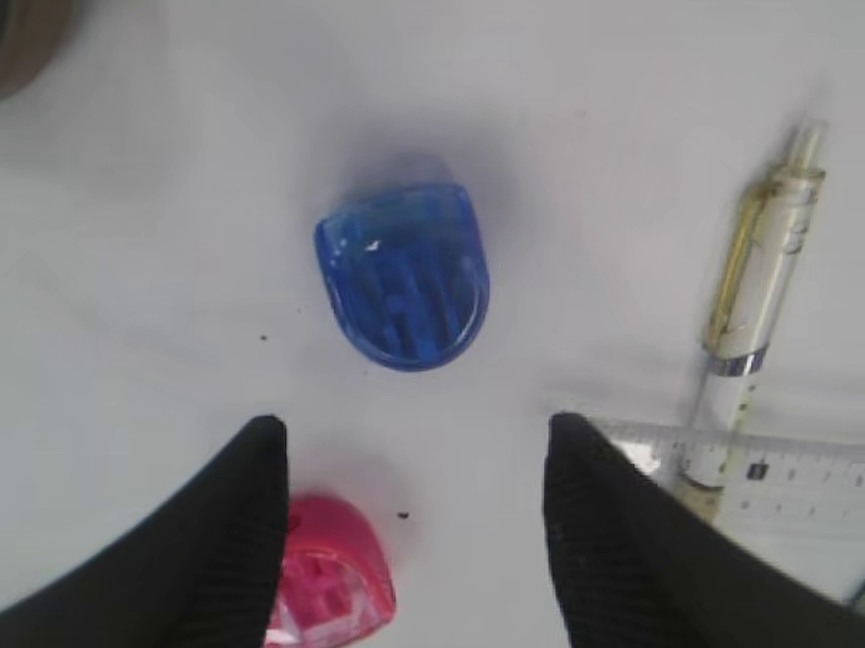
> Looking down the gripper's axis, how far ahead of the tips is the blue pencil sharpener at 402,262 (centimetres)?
4.4
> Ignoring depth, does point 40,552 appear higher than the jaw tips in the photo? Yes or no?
no
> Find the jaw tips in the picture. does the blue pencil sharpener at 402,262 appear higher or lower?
higher
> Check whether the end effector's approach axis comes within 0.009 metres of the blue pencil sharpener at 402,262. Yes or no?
no
